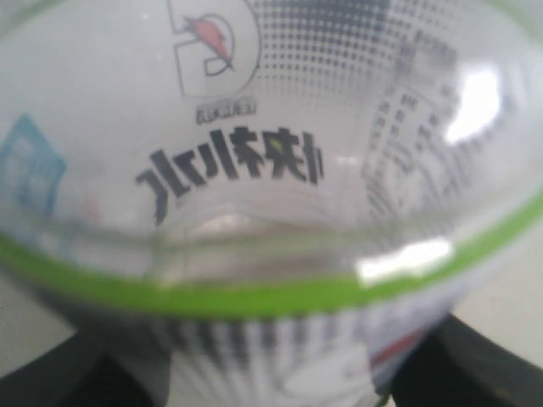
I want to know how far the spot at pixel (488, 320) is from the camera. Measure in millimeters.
224 millimeters
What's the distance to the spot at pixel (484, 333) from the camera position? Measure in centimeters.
21.8 centimeters
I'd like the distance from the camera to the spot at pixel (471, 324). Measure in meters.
0.219 meters
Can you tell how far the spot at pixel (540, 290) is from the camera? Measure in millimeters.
249 millimeters
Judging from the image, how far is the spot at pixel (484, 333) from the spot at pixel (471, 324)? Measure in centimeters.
0.8 centimeters
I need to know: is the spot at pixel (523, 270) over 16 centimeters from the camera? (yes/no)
Yes
